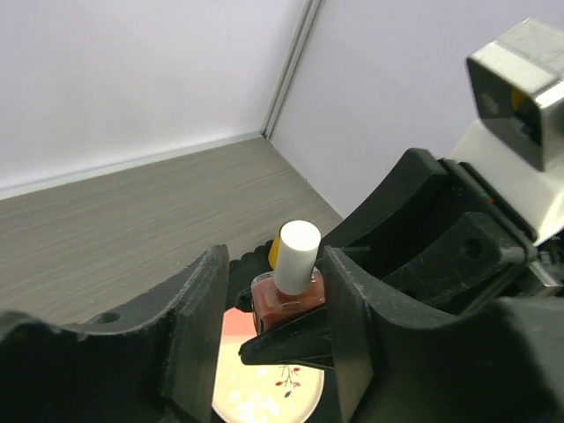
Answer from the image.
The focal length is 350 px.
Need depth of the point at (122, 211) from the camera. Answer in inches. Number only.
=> 27
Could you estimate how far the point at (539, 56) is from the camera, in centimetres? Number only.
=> 11
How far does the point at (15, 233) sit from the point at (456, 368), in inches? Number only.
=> 28
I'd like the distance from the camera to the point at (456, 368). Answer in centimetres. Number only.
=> 5
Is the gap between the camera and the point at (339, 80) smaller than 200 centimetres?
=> yes
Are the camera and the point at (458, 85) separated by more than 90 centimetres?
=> no
